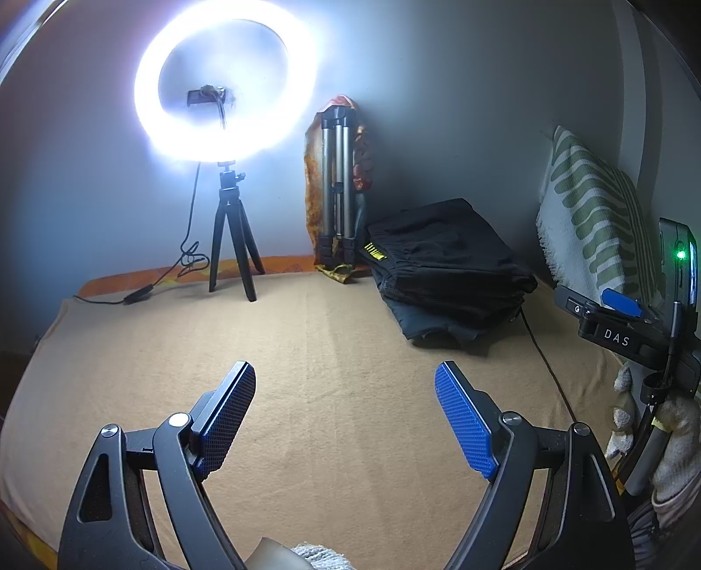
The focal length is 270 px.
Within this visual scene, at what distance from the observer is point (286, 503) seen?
0.18 m

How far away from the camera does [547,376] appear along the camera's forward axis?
309mm

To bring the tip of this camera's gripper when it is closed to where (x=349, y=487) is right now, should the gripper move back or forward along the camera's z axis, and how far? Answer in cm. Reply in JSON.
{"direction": "forward", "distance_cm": 6.8}

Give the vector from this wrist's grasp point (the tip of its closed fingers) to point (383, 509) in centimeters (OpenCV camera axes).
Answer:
(3.4, 16.1, 5.0)

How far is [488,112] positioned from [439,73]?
14.8 centimetres

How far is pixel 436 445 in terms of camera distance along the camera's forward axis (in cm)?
23.7

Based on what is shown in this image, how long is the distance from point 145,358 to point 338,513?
0.32m

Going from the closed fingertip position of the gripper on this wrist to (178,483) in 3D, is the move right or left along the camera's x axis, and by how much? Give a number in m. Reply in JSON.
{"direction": "left", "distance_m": 0.040}

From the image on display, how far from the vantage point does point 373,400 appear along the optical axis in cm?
28.6

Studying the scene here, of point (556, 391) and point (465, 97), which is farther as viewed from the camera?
point (465, 97)

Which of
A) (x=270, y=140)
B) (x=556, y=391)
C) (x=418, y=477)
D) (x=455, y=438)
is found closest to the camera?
(x=418, y=477)

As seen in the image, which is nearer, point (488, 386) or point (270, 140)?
point (488, 386)

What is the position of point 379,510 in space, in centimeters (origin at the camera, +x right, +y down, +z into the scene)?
(3.0, 19.6, 18.0)

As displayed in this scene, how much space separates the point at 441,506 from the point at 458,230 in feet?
1.42

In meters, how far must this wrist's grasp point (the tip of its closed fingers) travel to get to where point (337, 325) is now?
0.26

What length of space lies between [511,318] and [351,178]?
380 mm

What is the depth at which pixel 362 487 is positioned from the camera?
0.20m

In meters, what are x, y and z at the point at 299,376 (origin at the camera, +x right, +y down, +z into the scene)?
(-0.057, 0.102, 0.306)

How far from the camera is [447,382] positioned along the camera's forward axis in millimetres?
97

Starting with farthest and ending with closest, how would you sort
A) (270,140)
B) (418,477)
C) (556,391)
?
(270,140) > (556,391) > (418,477)

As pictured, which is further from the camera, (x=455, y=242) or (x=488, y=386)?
(x=455, y=242)

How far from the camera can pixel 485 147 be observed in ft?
1.61

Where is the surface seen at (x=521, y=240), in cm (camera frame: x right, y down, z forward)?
(51.5, -15.2, 65.8)

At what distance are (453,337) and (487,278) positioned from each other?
103mm

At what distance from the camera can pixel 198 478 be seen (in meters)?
0.05

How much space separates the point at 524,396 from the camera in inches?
11.16

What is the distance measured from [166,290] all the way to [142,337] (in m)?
0.13
